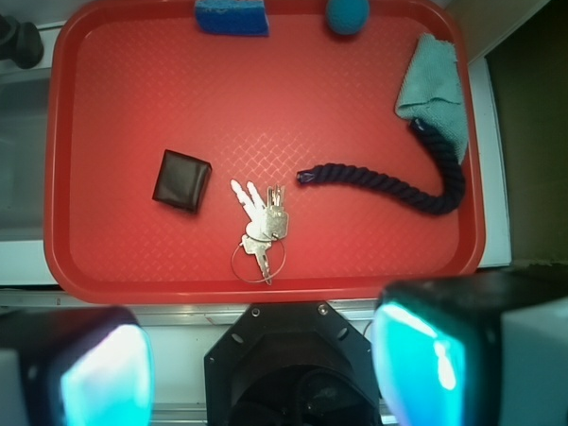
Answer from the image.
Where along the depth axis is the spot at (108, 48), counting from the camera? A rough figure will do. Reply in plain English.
Along the camera's viewing axis, the spot at (108, 48) is 0.30 m out.

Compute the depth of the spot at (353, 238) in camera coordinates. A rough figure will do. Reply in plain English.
Seen from the camera, the spot at (353, 238) lies at a depth of 0.30 m.

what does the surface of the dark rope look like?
twisted, with spiral ridges

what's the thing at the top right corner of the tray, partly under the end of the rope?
it's a folded pale aqua cloth.

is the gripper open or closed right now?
it's open, with a wide gap between the two fingers.

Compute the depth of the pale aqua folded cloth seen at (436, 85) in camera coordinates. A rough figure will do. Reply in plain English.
The pale aqua folded cloth seen at (436, 85) lies at roughly 0.31 m from the camera.

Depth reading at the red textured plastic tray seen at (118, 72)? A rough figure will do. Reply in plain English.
From the lens, the red textured plastic tray seen at (118, 72) is about 0.29 m away.

